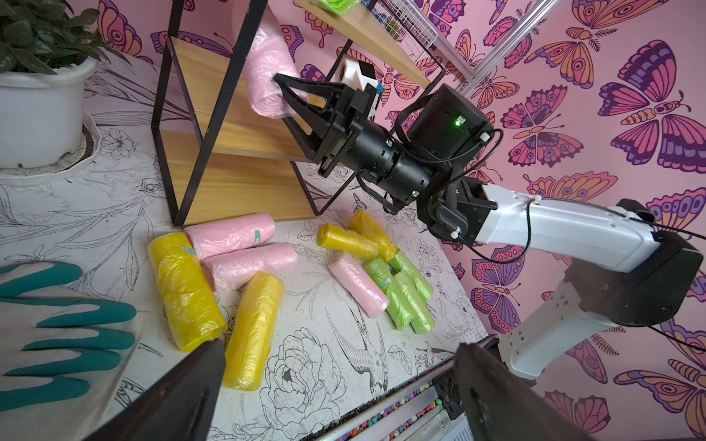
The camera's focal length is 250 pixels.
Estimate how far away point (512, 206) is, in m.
0.28
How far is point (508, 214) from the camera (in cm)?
28.1
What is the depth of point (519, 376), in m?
0.45
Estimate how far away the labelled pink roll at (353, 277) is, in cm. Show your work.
Real span ≈ 13.5 cm
Edges: (337, 259), (383, 311)
Span in the image = √((383 - 337)² + (311 - 259)²) = 69 px
Distance from the camera = focal length × real span / span in the image = 250 × 13.5 / 69 = 48.9 cm
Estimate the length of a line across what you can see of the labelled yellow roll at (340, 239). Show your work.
Real span ≈ 14.9 cm
Edges: (318, 232), (378, 252)
Span in the image = √((378 - 318)² + (252 - 232)²) = 63 px
